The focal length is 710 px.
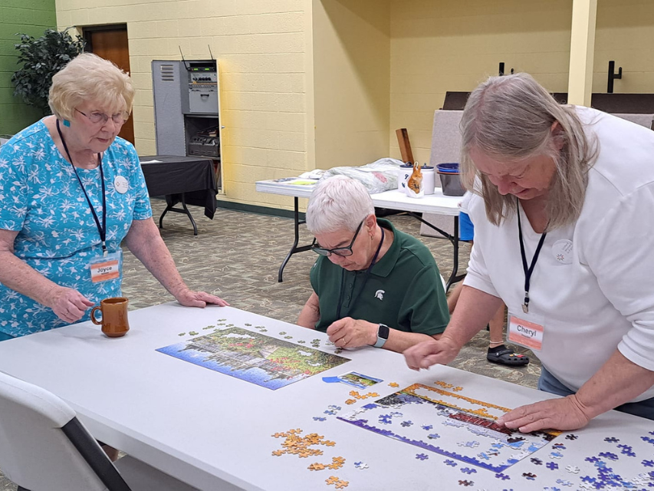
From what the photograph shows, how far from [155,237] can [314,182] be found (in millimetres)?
3057

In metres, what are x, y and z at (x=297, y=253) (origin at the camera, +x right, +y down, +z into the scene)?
(-0.26, 0.07, 6.44)

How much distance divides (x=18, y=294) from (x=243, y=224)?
5765 millimetres

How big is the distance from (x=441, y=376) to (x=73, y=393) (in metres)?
0.87

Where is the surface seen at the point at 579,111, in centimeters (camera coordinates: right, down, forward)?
(50, -27, 141)

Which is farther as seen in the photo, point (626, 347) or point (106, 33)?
point (106, 33)

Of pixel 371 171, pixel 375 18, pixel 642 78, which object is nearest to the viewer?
pixel 371 171

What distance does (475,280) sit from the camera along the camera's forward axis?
67.7 inches

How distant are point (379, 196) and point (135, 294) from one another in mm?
1893

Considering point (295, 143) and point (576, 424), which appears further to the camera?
point (295, 143)

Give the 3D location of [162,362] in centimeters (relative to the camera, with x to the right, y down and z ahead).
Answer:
(-43, 30, 186)

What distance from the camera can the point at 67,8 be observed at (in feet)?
32.7

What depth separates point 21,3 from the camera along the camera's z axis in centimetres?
971

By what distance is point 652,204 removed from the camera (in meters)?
1.27

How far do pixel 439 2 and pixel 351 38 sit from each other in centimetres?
106

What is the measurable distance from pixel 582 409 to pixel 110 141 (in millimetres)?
1508

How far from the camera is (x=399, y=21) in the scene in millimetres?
8480

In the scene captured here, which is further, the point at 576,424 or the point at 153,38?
the point at 153,38

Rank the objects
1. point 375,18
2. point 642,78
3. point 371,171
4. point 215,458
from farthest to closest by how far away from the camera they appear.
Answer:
point 375,18
point 642,78
point 371,171
point 215,458

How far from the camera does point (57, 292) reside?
2002 mm

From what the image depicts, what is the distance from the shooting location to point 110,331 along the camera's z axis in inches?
81.0

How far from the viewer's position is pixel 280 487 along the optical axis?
1.22 m

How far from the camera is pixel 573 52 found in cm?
609
